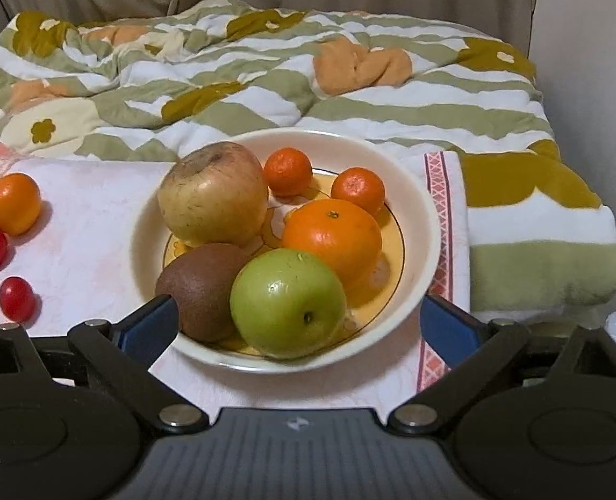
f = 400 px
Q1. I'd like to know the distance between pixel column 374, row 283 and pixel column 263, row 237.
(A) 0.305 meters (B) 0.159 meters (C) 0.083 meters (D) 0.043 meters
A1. C

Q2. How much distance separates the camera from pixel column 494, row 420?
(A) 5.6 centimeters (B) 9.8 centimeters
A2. A

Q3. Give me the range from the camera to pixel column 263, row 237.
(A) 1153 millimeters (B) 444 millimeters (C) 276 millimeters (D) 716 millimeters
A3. C

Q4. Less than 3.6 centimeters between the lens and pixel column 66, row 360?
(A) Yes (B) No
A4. B

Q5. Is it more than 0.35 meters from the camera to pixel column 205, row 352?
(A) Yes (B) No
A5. B

